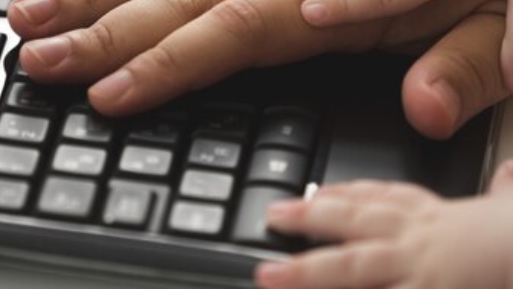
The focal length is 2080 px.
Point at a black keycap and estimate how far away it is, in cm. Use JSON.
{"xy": [258, 218], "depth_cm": 57.4}
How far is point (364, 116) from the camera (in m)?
0.607
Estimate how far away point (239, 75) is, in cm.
61.8
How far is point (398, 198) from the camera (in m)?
0.575
